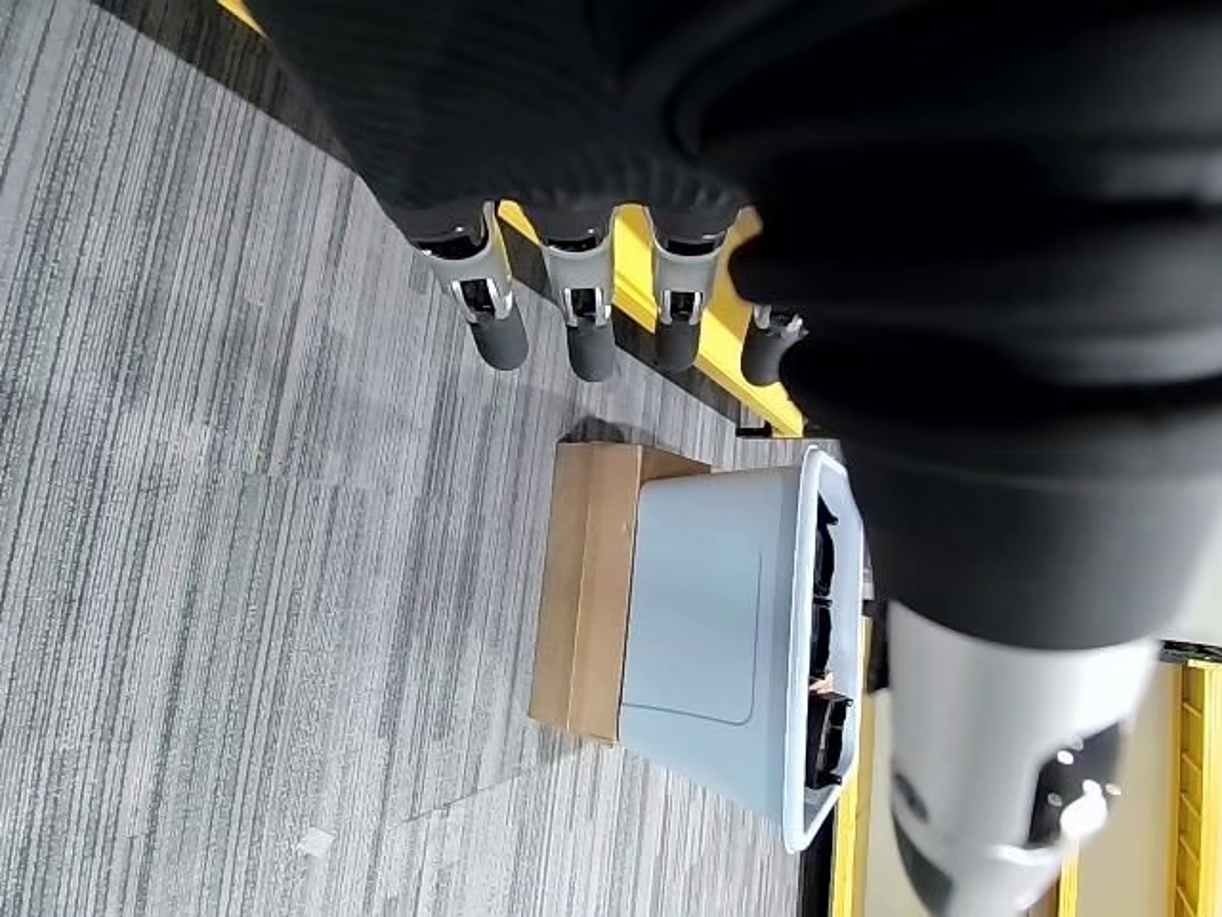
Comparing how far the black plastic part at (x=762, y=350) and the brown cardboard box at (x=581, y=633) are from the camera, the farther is the brown cardboard box.
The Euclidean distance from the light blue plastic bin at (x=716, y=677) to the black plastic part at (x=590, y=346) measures 70.7 cm.
